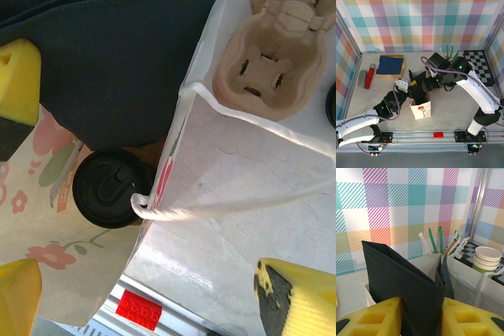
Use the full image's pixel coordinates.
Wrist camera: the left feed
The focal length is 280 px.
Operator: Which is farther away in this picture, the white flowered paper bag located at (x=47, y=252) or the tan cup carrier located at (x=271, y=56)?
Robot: The tan cup carrier.
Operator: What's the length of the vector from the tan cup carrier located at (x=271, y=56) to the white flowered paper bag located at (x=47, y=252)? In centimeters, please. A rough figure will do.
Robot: 34 cm.
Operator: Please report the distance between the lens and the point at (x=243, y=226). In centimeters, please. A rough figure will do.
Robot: 41 cm.
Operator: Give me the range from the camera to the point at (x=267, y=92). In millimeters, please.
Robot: 357 mm.
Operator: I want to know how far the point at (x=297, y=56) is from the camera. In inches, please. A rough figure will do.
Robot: 13 in.
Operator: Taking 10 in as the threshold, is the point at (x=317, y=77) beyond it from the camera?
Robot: Yep.
